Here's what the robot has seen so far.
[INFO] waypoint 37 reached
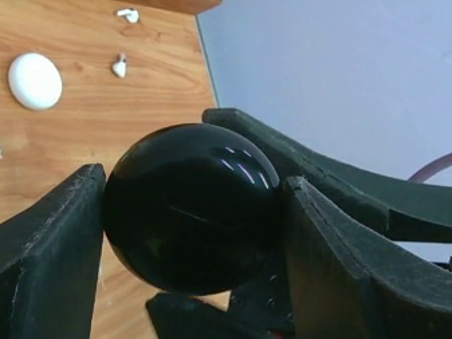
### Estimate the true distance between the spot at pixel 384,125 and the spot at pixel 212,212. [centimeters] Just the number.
63.8

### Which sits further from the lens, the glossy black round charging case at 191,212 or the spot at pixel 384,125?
spot at pixel 384,125

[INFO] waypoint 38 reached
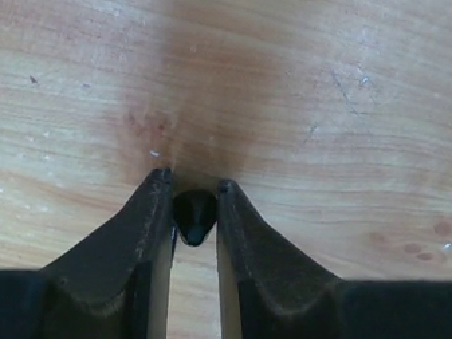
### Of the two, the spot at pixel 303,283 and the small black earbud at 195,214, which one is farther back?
small black earbud at 195,214

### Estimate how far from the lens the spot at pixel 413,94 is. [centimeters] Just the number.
13.6

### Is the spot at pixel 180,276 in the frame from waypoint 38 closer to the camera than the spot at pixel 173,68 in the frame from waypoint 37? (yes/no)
yes

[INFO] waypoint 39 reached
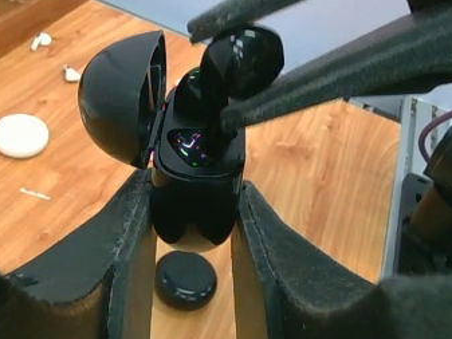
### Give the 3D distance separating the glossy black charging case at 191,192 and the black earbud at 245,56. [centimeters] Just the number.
3.0

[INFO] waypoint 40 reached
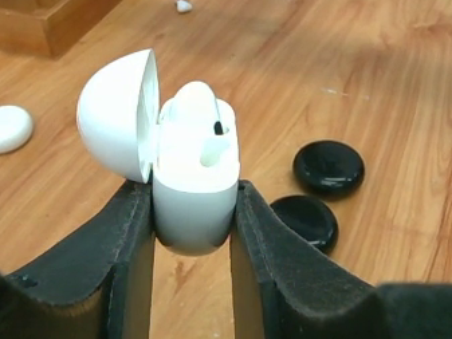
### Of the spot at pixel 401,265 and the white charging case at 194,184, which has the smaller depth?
white charging case at 194,184

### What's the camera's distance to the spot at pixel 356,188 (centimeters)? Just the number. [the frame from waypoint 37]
19.1

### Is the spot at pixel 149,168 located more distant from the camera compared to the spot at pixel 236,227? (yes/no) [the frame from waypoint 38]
yes

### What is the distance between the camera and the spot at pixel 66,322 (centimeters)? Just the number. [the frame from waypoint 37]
10.9

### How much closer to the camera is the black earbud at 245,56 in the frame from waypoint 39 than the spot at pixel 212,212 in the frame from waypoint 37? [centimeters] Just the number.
2.9

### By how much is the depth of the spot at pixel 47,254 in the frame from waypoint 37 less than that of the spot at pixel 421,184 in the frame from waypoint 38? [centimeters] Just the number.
5.8

